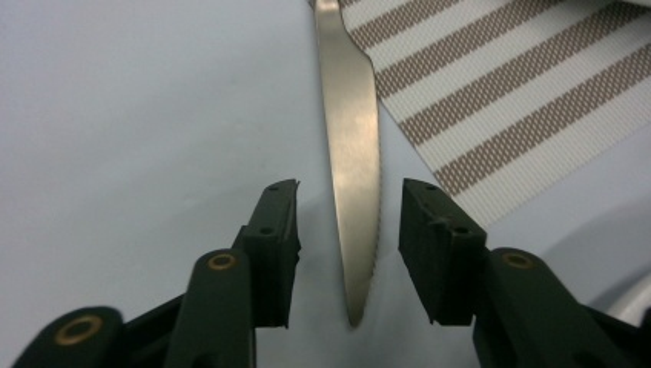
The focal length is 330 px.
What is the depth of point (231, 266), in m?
0.067
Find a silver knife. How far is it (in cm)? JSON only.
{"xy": [346, 66], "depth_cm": 13.6}
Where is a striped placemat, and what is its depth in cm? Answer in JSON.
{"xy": [513, 80], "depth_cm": 13.3}
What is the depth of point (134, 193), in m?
0.123
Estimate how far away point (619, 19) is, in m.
0.140
